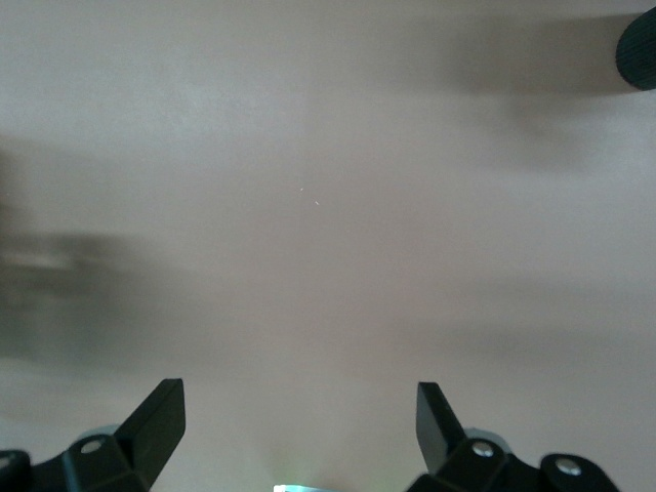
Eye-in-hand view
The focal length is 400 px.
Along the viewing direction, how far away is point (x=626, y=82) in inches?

20.6 in

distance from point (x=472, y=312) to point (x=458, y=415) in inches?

6.9 in

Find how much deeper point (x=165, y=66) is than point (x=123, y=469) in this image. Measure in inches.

18.3 in

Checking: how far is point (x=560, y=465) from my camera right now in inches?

3.8 in

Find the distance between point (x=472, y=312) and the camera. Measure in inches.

23.6 in

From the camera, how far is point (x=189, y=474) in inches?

27.6 in

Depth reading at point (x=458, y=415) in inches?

24.9 in

